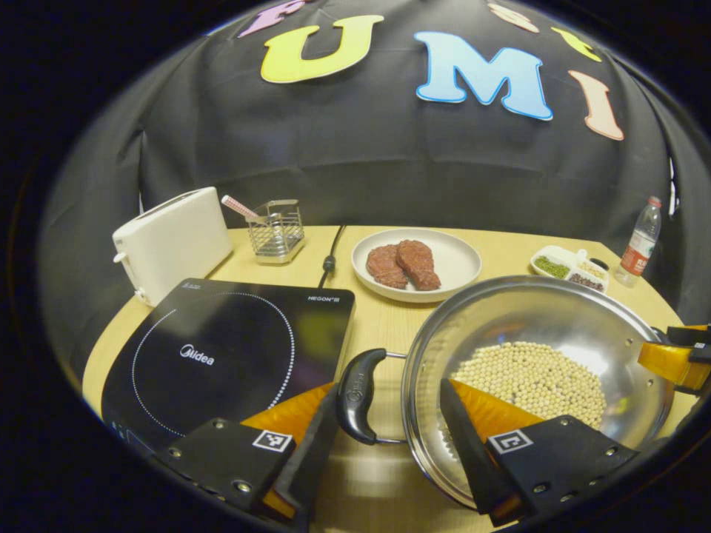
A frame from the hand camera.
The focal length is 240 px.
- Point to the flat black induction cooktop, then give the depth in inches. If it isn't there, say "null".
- (224, 355), 7.0 inches
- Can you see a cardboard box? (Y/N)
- N
